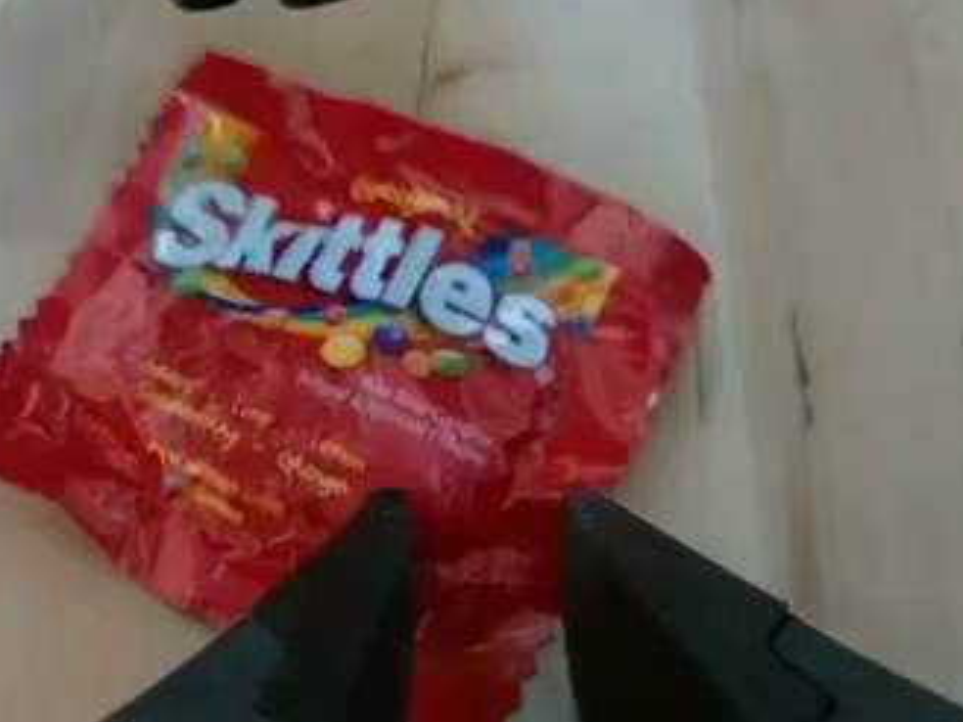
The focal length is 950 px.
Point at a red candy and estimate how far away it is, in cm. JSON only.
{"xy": [312, 221], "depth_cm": 13.1}
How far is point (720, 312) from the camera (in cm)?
12.5
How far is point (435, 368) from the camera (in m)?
0.117
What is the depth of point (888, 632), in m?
0.100
